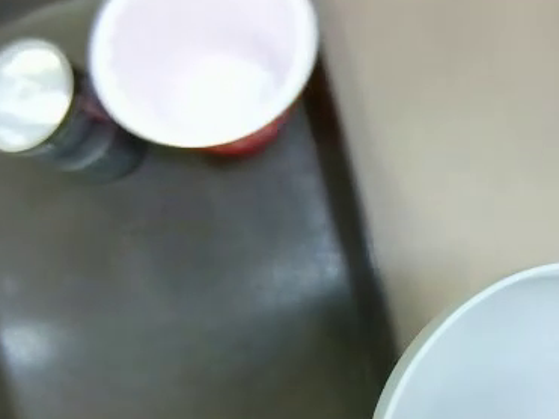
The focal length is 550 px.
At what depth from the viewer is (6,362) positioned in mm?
330

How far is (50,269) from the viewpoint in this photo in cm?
33.4

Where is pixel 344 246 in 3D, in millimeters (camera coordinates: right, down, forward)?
(40, 23, 335)

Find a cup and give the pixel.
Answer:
(202, 47)

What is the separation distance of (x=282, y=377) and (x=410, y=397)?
209mm

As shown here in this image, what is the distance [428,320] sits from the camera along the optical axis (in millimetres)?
327

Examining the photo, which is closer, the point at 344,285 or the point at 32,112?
the point at 32,112

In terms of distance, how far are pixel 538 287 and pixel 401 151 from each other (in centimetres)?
21.3

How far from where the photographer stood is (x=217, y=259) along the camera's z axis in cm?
33.6

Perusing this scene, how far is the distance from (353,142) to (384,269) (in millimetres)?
81

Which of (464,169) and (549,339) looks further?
(464,169)

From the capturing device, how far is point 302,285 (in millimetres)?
336

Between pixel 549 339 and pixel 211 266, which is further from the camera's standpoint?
pixel 211 266

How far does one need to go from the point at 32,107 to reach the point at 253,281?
0.169 meters

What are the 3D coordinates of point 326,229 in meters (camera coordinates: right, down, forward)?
(0.029, 0.013, 0.338)

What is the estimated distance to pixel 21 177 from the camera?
1.109 feet

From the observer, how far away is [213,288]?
0.336m

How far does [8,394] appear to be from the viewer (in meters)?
0.329
